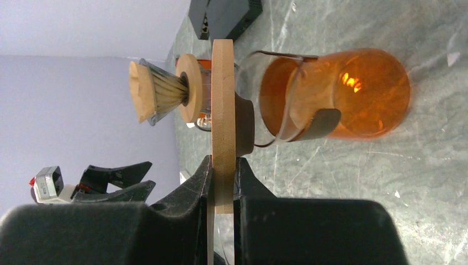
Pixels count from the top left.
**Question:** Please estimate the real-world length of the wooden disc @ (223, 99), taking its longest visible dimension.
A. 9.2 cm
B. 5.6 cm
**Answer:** A.

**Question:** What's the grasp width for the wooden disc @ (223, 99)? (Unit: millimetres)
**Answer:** 11 mm

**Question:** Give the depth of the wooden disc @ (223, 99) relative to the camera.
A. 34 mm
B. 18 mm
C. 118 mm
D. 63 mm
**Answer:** C.

